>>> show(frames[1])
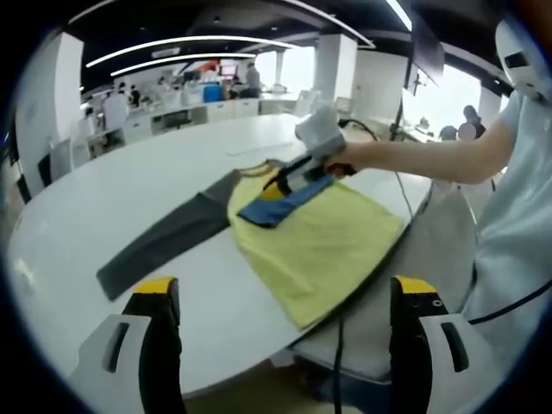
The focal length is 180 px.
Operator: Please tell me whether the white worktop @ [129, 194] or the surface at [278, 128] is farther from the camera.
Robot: the surface at [278, 128]
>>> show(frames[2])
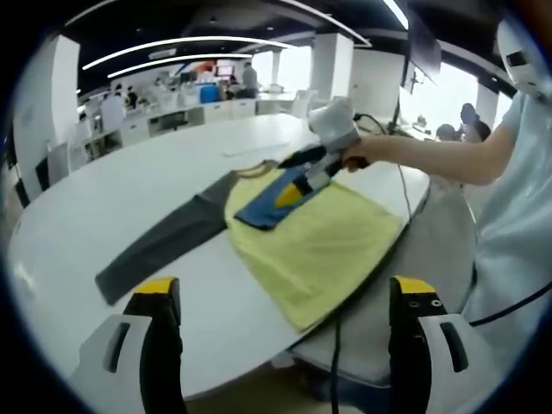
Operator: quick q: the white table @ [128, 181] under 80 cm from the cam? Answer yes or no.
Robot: yes
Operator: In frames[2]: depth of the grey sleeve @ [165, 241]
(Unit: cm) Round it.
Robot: 30 cm
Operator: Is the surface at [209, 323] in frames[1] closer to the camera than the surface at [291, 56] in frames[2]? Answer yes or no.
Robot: yes
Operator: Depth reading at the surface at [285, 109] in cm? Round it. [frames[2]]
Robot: 259 cm
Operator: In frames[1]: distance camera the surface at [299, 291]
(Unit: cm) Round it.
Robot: 25 cm
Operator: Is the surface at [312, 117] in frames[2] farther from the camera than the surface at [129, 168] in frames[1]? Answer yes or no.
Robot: no
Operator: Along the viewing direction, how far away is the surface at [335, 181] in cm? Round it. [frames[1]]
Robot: 52 cm
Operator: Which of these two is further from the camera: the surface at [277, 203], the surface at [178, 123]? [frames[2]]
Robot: the surface at [178, 123]
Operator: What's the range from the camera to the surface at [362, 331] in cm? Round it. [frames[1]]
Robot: 20 cm
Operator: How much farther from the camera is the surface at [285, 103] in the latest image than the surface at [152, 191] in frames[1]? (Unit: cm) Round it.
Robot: 237 cm
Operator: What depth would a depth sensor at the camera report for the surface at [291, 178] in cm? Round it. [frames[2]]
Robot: 52 cm
